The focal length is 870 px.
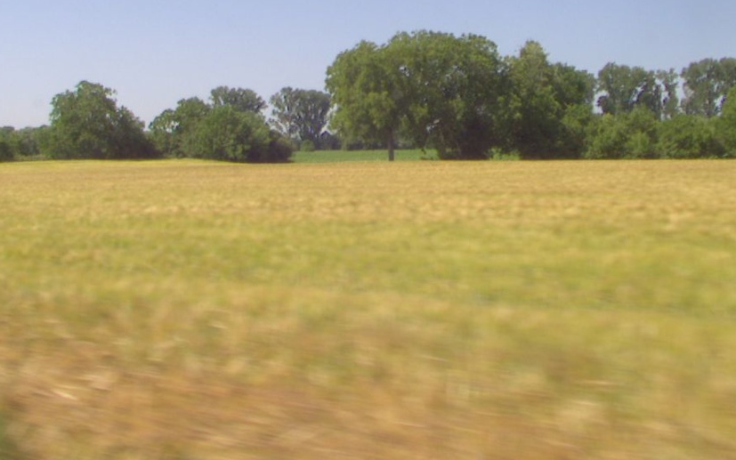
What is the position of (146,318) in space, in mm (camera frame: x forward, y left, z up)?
(7317, 1867, -715)

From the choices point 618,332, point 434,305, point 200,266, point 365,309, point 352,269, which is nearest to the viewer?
point 618,332

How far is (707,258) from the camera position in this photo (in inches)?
452

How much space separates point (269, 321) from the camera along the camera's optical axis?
6.96 meters

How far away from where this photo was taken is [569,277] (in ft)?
33.5

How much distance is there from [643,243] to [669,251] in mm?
1045

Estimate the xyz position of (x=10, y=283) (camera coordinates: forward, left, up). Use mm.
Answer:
(9435, 3922, -565)

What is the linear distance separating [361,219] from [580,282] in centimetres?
723

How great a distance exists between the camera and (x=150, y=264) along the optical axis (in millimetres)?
12249

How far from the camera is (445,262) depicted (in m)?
11.5

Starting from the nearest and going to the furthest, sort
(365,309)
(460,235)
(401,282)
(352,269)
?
(365,309) → (401,282) → (352,269) → (460,235)

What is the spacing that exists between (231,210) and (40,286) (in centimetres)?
1128

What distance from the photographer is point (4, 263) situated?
11.9 metres

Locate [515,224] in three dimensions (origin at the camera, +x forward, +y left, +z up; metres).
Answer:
(15.26, -2.53, 0.10)

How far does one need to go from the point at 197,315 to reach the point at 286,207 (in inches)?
547

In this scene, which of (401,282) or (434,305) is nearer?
(434,305)

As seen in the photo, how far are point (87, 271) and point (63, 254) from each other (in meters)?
1.90

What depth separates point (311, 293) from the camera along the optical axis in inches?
350

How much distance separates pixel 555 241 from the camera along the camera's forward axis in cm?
1368

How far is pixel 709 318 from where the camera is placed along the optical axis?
8368 millimetres

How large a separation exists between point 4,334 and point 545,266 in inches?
261

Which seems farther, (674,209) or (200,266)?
(674,209)
